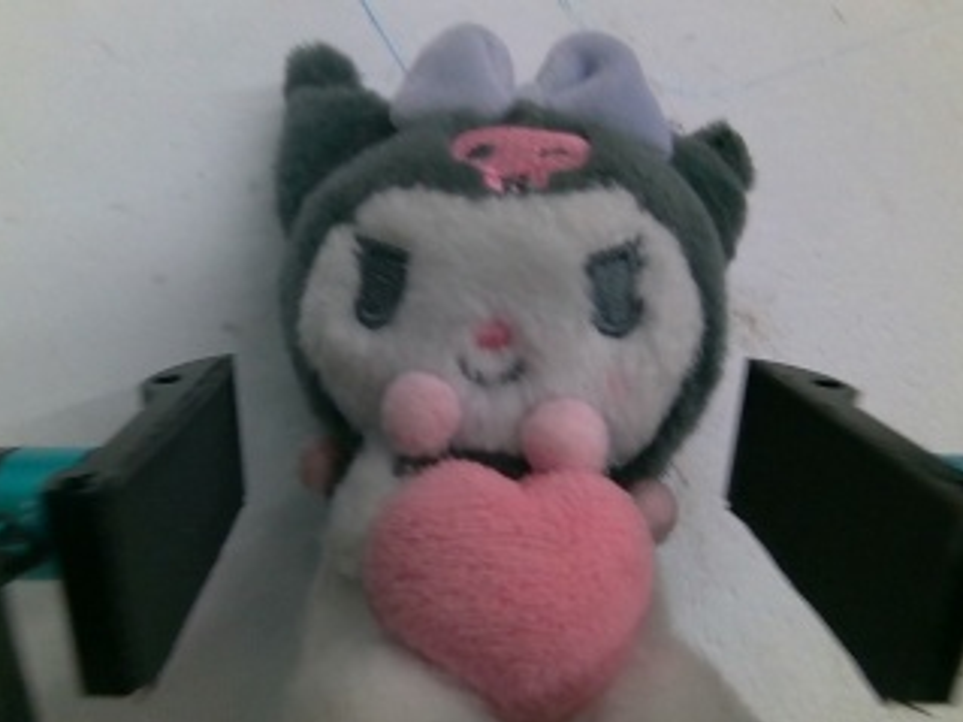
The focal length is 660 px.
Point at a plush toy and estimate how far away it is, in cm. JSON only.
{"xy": [514, 222], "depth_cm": 7.9}
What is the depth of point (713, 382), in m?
0.086
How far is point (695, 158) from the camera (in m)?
0.112
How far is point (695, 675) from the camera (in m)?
0.057
